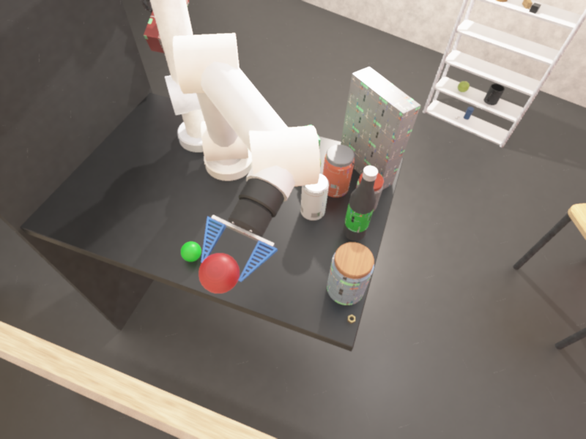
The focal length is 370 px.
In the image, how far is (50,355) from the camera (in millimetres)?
317

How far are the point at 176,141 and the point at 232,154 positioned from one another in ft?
0.86

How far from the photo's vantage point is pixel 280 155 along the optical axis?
64.3 cm

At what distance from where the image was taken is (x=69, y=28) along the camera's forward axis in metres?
0.94

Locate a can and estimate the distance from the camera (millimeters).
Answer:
(314, 199), 926 millimeters

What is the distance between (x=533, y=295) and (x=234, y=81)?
170.0cm

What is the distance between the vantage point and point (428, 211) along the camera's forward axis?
199.0cm

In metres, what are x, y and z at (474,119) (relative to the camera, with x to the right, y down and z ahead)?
(1.176, -0.648, 2.424)

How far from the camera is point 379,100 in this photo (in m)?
0.89

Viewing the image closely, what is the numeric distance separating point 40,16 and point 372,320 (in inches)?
59.60

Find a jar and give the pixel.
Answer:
(349, 273)

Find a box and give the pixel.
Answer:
(377,124)

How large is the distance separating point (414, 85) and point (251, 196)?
2.40 m

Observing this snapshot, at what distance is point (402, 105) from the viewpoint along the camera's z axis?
85.8 cm

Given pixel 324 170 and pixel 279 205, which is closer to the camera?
pixel 279 205

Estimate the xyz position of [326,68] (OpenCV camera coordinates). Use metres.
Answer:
(0.245, -1.113, 2.749)

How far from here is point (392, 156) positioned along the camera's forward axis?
3.162ft

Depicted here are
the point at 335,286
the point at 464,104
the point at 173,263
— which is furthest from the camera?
the point at 464,104

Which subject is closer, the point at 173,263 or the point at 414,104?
the point at 414,104

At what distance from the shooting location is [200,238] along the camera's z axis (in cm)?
96.5
